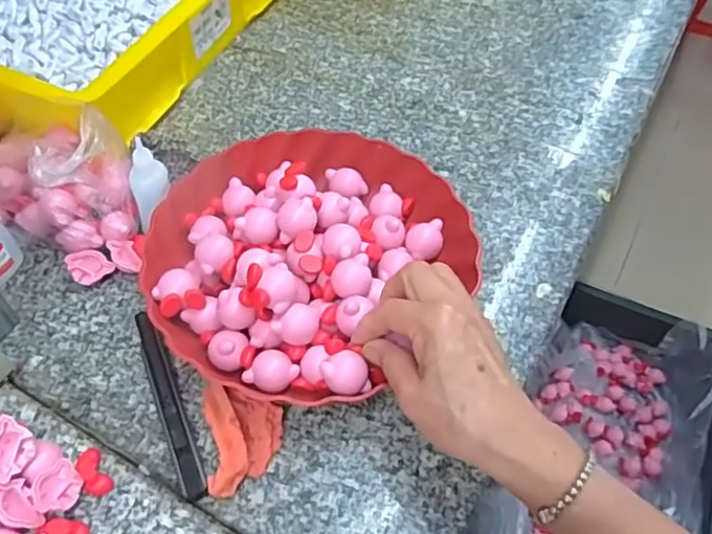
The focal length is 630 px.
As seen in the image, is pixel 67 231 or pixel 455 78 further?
pixel 455 78

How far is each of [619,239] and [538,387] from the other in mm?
550

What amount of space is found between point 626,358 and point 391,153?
0.95 m

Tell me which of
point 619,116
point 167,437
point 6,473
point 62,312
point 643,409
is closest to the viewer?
point 6,473

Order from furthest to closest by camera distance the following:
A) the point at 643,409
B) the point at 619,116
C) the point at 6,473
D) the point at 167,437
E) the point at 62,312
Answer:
the point at 643,409
the point at 619,116
the point at 62,312
the point at 167,437
the point at 6,473

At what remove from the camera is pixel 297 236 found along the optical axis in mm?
461

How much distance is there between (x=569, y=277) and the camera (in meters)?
0.52

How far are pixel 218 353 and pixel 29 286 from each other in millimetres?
189

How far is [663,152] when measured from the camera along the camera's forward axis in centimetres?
189.4

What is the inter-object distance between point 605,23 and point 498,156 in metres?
0.28

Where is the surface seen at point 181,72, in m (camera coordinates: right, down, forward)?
(-0.177, -0.197, 0.626)

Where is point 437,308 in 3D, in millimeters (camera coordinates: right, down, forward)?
(46, 24, 361)

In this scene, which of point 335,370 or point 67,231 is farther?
point 67,231

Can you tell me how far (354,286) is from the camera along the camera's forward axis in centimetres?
44.8

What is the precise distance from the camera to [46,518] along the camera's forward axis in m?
0.38

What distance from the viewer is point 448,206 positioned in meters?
0.51

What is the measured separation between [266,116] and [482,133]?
0.21 m

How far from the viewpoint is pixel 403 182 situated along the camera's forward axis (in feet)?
1.76

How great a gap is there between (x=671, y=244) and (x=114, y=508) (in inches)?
60.98

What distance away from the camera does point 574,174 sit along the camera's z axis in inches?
23.28

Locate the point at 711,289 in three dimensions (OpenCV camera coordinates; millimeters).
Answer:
(799, 51, 1465)

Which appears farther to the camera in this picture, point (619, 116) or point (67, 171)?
point (619, 116)

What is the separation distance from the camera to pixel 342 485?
0.41 m
